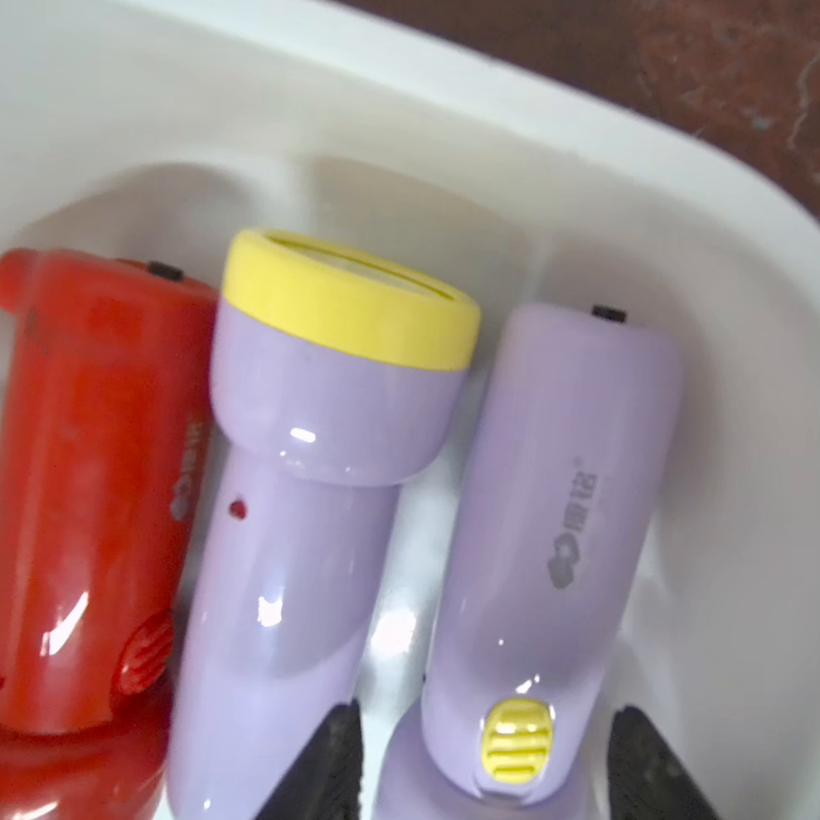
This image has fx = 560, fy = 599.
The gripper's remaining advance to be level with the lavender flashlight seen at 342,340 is 0.7 inches.
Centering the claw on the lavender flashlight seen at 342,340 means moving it 0.9 inches left and 2.3 inches up.
